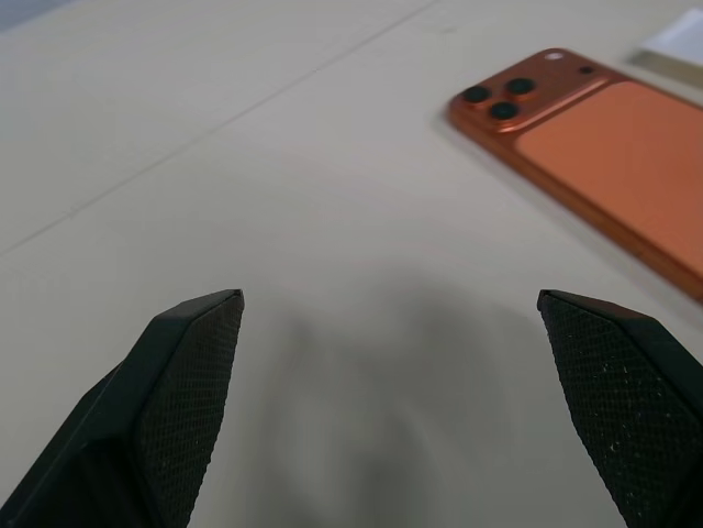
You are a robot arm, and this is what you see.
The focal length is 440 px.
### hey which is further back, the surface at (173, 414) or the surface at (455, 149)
the surface at (455, 149)

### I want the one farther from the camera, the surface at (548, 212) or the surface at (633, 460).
the surface at (548, 212)

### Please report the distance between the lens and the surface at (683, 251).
137 mm

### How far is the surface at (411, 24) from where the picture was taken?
285 mm

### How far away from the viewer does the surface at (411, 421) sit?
123 mm

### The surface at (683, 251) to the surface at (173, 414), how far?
153 mm

